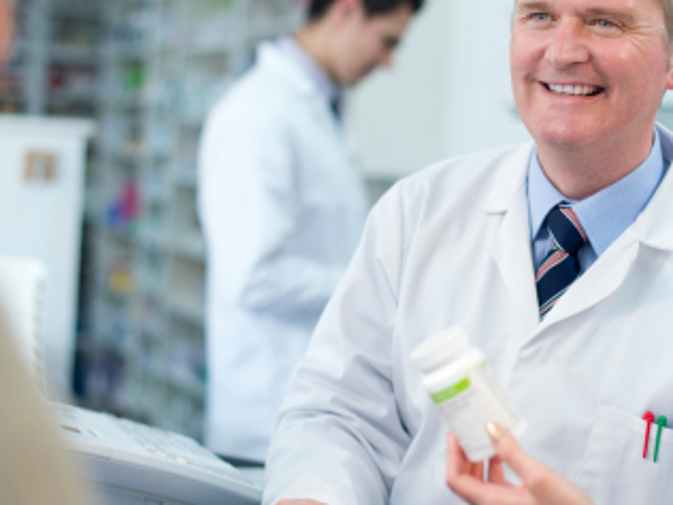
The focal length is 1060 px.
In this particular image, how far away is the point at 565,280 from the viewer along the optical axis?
1.63m

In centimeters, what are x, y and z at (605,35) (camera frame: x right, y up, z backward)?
(42, 34, -164)

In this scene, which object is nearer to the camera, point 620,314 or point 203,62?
point 620,314

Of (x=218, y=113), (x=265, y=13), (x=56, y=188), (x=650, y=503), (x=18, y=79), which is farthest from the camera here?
(x=18, y=79)

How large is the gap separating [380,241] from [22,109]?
27.2ft

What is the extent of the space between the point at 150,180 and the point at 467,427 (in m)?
7.04

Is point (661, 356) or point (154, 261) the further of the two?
point (154, 261)

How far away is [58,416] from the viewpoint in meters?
1.68

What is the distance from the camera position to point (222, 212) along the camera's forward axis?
3274 mm

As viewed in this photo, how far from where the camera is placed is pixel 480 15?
4.76 m

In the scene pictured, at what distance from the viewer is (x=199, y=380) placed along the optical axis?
6.38 metres

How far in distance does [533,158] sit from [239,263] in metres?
1.60

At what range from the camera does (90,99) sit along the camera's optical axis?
9730 mm

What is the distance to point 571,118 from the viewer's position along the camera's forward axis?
161 cm

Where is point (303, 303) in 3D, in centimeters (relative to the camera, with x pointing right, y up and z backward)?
(-10, -15, -319)

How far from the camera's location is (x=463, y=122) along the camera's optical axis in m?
4.85

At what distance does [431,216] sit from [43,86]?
8.23 meters

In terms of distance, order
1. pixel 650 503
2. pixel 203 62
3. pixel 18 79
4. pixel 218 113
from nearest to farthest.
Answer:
1. pixel 650 503
2. pixel 218 113
3. pixel 203 62
4. pixel 18 79

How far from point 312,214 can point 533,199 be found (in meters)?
1.71

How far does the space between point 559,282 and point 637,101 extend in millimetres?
307

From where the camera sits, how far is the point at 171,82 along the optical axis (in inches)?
301

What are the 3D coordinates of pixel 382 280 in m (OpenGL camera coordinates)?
(0.08, -0.05, -1.77)

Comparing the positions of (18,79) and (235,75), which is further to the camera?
(18,79)
